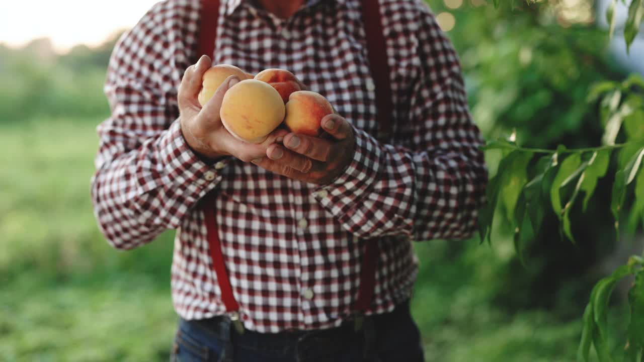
- Figure out the length of the pile of peach at column 264, row 103.
- 157 mm
- For my lab report, what is the width of the green leaf at column 495, row 193?
- 40 mm
- For a two-finger grasp, how wide is the peach at column 252, row 110?
- 74 mm
- I want to know how far the peach at column 252, row 110 is from the camera.
- 1036 mm
- Work out how long the green leaf at column 495, row 193 is.
- 122 mm
